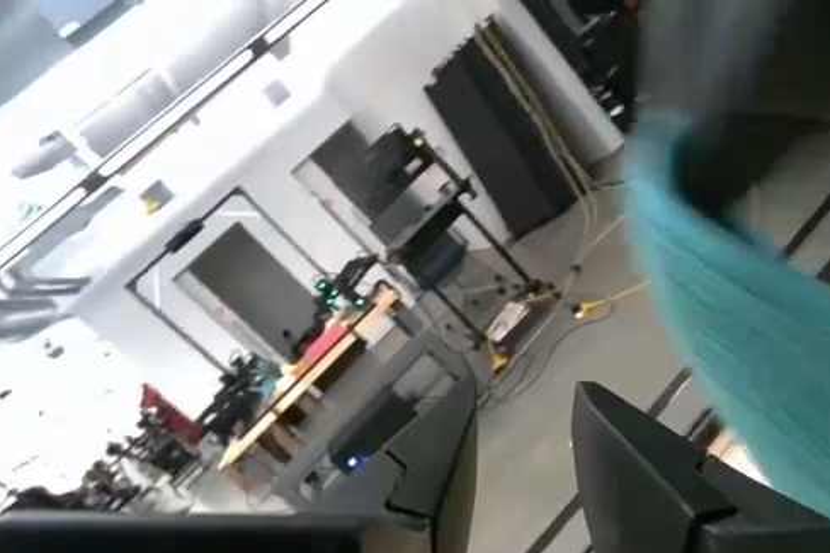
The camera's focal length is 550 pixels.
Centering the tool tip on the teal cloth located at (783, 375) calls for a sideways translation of 4.8 cm right.
